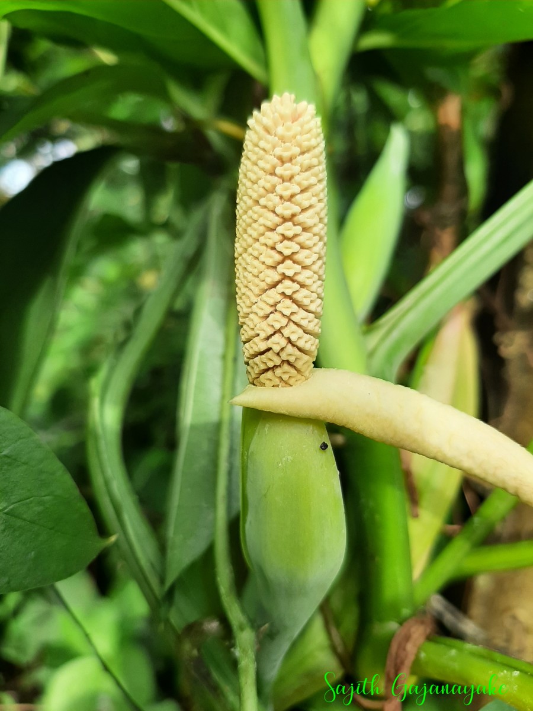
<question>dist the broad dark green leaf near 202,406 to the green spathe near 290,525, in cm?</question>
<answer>6.7 centimeters.</answer>
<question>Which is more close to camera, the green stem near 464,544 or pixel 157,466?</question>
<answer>The green stem near 464,544.</answer>
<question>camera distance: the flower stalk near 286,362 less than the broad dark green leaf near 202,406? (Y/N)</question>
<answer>Y.</answer>
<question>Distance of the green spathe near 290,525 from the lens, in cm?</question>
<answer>15.1 centimeters.</answer>
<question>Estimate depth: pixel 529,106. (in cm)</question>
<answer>28.4 centimeters.</answer>
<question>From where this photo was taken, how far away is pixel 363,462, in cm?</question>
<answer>18.6 centimeters.</answer>
